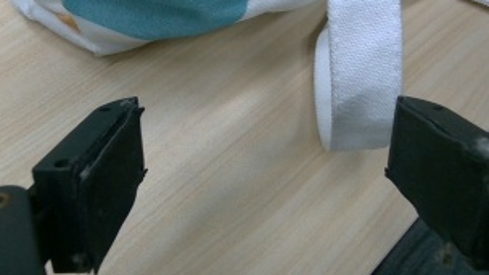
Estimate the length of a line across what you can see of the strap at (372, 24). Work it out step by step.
Physical size ≈ 2.4 cm
Endpoints: (326, 24), (400, 24)
Size in the image = 400 - 326 = 74 px
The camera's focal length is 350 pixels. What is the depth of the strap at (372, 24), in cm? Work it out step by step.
Depth = focal length * physical size / size in the image = 350 * 2.4 / 74 = 11.4 cm
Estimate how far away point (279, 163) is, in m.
0.165
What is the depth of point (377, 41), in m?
0.112
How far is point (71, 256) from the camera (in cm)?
6.9
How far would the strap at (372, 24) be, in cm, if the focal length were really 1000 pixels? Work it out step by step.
Depth = focal length * physical size / size in the image = 1000 * 2.4 / 74 = 32.4 cm
